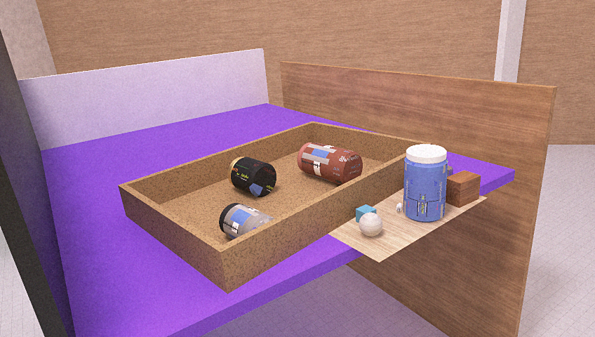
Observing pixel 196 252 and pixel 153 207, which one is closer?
pixel 196 252

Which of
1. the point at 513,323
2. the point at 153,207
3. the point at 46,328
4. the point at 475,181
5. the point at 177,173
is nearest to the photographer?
the point at 46,328

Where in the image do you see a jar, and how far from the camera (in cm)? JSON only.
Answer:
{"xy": [425, 182], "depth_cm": 71.7}

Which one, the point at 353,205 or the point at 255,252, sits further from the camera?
the point at 353,205

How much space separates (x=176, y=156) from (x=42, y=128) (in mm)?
567

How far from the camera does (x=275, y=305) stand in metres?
1.664

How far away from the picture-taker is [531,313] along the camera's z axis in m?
1.508

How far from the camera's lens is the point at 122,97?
1.538 m

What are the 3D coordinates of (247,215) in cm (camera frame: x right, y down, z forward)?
(-8.7, 8.1, 69.0)

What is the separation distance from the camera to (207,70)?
66.79 inches

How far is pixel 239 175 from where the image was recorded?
895mm

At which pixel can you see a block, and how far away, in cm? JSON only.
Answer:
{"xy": [462, 188], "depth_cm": 78.3}

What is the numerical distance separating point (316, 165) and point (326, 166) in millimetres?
31

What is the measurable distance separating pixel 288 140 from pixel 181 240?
1.790 feet

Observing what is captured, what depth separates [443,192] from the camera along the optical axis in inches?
28.86

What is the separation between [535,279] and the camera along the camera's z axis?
66.29 inches

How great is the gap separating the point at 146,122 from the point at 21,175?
1.162 metres

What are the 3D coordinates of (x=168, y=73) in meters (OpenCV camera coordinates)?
(-0.525, -0.386, 1.609)

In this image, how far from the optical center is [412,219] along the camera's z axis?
76.1 centimetres
